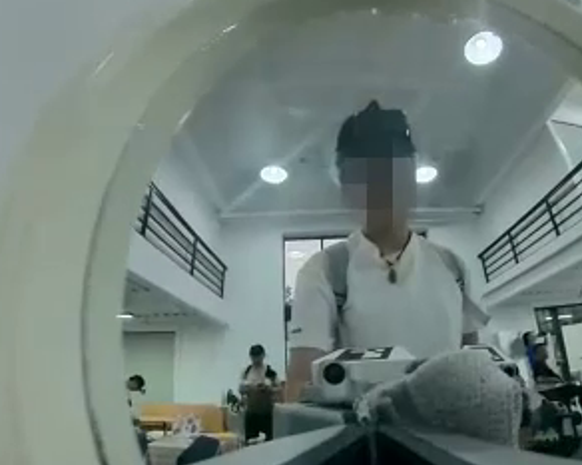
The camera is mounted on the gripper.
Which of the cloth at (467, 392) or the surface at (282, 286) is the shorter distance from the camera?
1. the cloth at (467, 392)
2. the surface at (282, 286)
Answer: 1
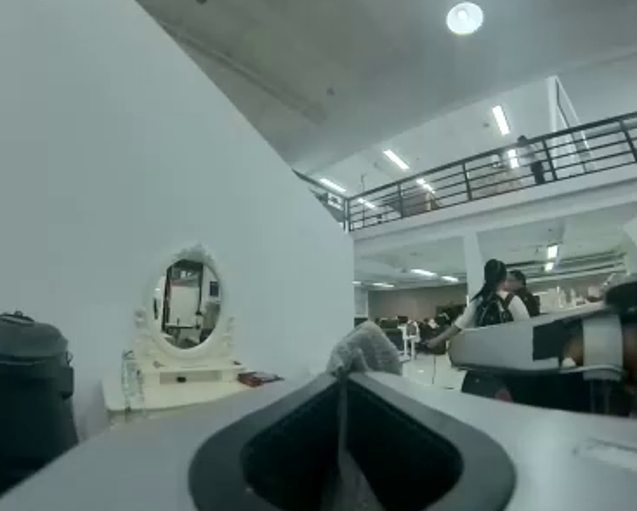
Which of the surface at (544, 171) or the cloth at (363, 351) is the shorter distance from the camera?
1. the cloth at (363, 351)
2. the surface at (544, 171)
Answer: 1
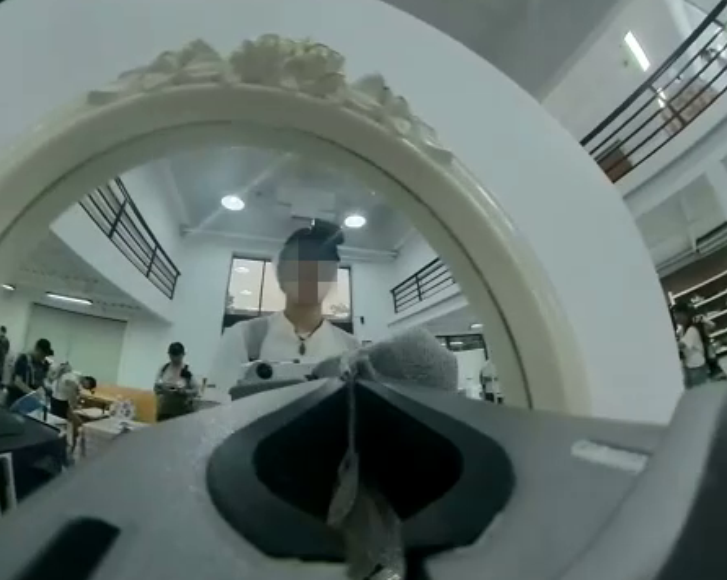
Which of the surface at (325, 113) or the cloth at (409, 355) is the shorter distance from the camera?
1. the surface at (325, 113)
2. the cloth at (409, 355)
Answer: 2
